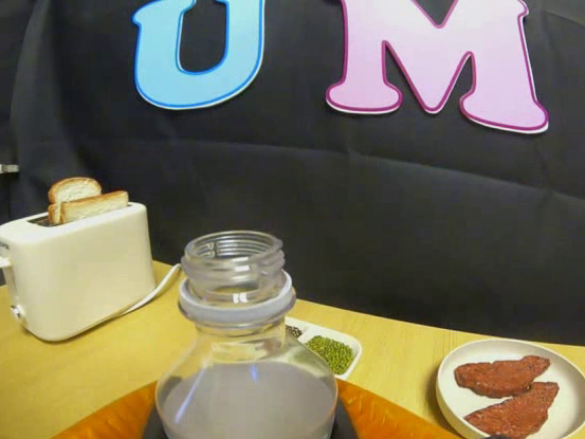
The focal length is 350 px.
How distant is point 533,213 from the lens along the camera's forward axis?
41.0cm

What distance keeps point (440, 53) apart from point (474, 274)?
0.37 metres

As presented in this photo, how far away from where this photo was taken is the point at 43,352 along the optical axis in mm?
318

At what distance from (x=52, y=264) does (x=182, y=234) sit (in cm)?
32.2

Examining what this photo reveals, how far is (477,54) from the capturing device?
39.5cm

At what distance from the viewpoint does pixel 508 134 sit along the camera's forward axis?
1.333 ft

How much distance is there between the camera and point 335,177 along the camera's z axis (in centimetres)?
51.2

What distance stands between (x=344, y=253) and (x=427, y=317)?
0.586ft

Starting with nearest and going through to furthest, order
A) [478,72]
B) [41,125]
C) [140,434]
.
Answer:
[140,434] → [478,72] → [41,125]

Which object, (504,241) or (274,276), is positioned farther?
(504,241)

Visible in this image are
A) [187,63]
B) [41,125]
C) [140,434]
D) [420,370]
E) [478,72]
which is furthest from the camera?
[41,125]

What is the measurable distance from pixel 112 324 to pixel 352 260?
0.37 metres

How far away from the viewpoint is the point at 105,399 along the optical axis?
0.26 meters

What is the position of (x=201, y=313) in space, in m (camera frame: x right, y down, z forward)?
(-0.024, 0.029, 0.087)

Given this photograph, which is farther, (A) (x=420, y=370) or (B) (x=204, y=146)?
(B) (x=204, y=146)

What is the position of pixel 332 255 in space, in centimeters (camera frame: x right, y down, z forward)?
(6.3, 6.4, 53.6)

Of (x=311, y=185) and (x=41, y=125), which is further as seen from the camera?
(x=41, y=125)

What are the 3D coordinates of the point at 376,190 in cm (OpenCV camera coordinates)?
(12.2, -4.8, 49.4)

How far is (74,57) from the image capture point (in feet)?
2.31

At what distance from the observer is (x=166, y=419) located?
0.292 feet

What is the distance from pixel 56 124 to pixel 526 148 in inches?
42.64

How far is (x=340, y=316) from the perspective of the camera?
1.576 ft

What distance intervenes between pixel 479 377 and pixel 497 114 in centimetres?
38.5
